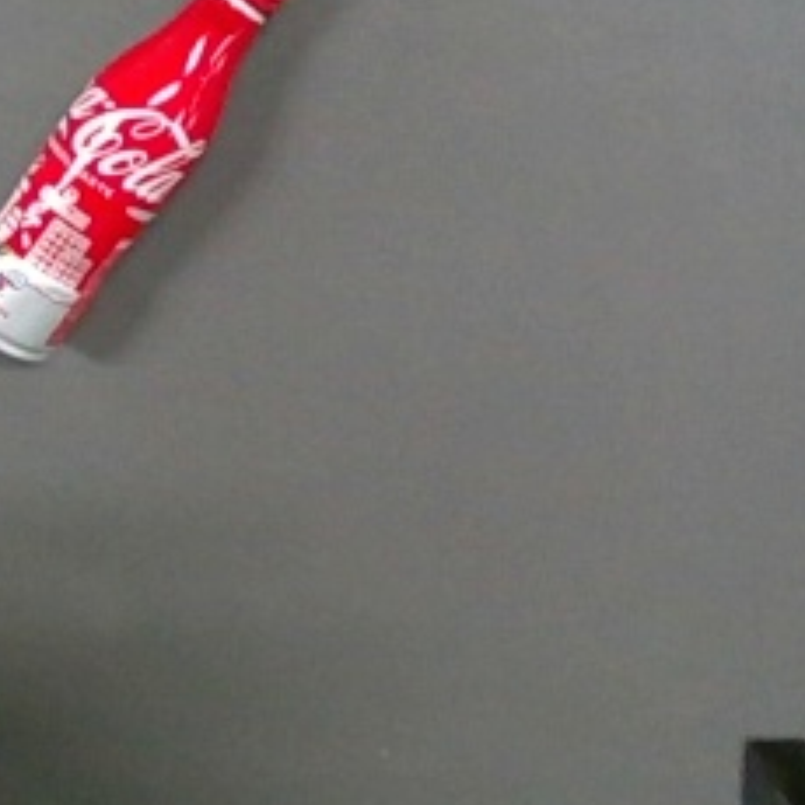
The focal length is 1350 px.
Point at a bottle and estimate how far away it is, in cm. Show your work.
Position in the image: (131, 134)
Endpoints: (71, 110), (175, 187)
Apparent span = √((175 − 71)² + (187 − 110)²) = 129 px
Actual span ≈ 4.9 cm
Distance from the camera = focal length × actual span ÷ apparent span = 1350 × 4.9 ÷ 129 = 51.3 cm
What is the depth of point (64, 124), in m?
0.52
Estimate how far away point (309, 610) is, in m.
0.60
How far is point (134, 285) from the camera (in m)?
0.58
